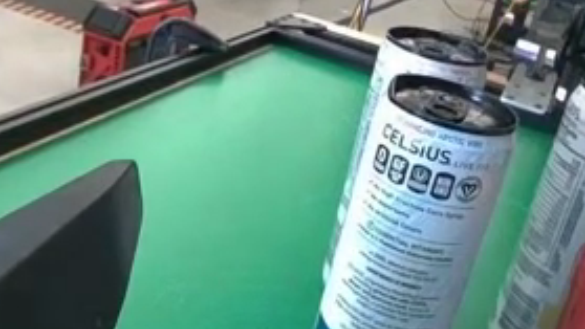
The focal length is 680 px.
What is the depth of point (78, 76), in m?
2.307
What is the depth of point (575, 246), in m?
0.326
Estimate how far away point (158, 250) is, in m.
0.389
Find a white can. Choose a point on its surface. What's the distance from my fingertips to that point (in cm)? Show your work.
Where the fingertips would meet: pixel (370, 192), depth ≈ 11.0 cm
White can: pixel (435, 158), depth ≈ 24.3 cm
Ahead = object depth - fingertip depth = 24.3 - 11.0 = 13.3 cm
Right of the fingertips ≈ 3.5 cm
Down from the fingertips ≈ 1.1 cm
Straight-line distance = √(ahead² + right² + down²) = √(13.3² + 3.5² + 1.1²) = 13.8 cm
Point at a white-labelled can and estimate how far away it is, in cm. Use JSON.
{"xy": [420, 53], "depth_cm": 29.6}
